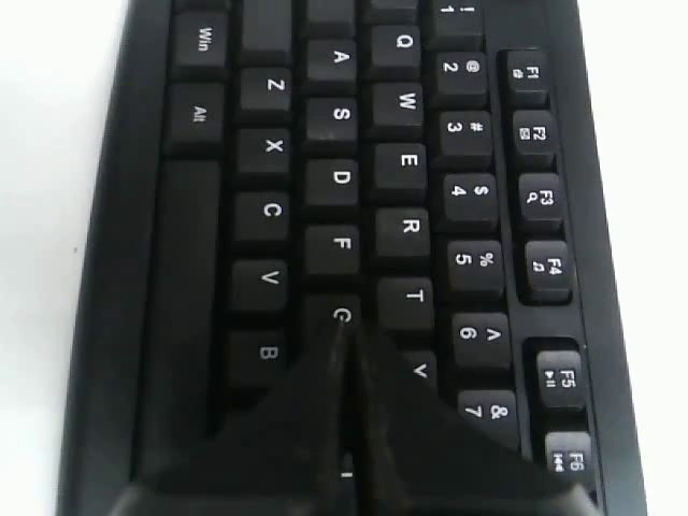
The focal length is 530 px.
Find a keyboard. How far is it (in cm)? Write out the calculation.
Position in the image: (318, 163)
Endpoints: (87, 258), (610, 258)
Span in the image = 610 - 87 = 523 px
Physical span ≈ 14.2 cm
Distance = focal length × physical span / span in the image = 530 × 14.2 / 523 = 14.4 cm
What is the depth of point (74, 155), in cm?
16.7
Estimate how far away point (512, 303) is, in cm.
14.0
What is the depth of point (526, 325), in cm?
13.8
